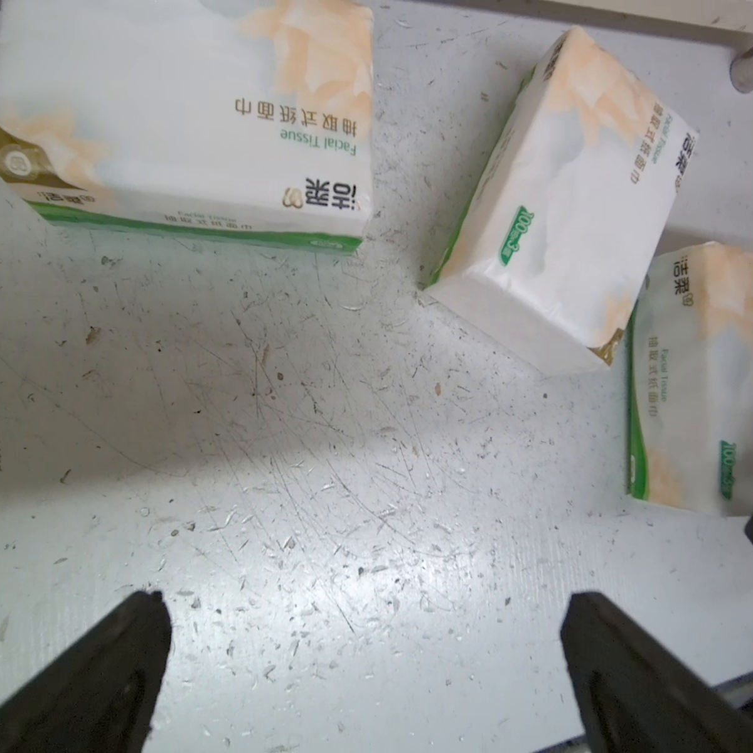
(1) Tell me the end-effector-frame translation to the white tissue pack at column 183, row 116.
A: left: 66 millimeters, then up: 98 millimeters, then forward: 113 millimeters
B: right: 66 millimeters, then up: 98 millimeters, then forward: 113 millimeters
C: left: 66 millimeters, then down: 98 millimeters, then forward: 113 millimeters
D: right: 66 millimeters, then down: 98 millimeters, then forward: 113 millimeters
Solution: A
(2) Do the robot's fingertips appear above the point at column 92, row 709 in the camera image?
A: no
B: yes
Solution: B
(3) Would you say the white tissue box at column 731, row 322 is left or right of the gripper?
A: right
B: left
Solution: A
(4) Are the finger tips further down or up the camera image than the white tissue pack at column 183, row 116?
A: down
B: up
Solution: A
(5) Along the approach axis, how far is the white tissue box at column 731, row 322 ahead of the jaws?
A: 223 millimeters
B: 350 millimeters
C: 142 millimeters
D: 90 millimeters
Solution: C
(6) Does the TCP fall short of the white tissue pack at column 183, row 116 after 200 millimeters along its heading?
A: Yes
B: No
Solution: B
